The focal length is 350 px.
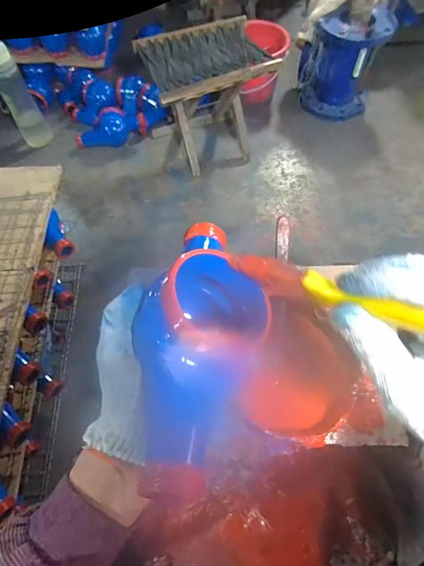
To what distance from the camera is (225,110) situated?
1.033 m

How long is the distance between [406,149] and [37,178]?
3.283 ft

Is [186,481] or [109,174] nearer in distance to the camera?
[186,481]

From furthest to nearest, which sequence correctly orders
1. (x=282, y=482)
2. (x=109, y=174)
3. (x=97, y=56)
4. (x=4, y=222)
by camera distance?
(x=97, y=56) > (x=109, y=174) > (x=4, y=222) > (x=282, y=482)

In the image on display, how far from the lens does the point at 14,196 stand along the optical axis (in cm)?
71.5

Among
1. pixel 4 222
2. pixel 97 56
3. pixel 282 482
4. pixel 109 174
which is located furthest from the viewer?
pixel 97 56

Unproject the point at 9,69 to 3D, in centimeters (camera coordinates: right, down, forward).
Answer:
(-51.2, -53.9, 88.4)

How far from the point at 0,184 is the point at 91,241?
0.230 m

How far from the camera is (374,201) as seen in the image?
3.092 feet

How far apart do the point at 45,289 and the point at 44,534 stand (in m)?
0.566

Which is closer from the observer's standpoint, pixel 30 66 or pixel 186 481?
pixel 186 481

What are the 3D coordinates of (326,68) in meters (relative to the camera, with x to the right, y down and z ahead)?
(0.332, -0.621, 1.017)

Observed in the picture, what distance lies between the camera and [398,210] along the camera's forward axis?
92.5 centimetres

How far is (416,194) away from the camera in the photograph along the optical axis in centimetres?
94.5

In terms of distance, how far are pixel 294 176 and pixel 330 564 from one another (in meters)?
0.873

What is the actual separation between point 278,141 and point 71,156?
62.4 cm

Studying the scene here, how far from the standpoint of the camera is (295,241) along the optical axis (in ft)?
2.902

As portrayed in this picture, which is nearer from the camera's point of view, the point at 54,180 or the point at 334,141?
the point at 54,180

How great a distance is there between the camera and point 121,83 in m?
1.063

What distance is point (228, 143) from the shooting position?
1056 mm

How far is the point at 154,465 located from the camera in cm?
25.2

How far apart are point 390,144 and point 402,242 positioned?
0.369 m

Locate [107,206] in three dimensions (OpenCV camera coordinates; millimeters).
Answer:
(-281, -205, 945)
